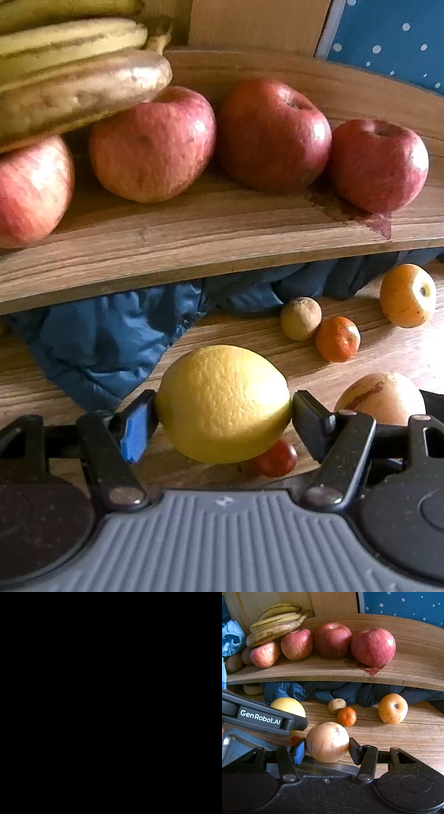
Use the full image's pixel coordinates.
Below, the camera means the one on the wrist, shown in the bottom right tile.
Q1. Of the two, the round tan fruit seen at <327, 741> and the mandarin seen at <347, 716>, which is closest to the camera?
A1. the round tan fruit

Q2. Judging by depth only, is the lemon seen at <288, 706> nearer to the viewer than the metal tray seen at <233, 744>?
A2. Yes

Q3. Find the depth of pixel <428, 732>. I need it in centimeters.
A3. Roughly 16.9 cm from the viewpoint.

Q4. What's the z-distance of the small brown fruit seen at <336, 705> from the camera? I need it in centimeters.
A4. The camera is 20.6 cm from the small brown fruit seen at <336, 705>.

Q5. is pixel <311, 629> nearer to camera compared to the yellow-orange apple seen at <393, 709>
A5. No

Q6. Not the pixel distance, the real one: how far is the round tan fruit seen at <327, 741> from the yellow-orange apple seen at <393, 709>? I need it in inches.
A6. I'd say 4.4 in.

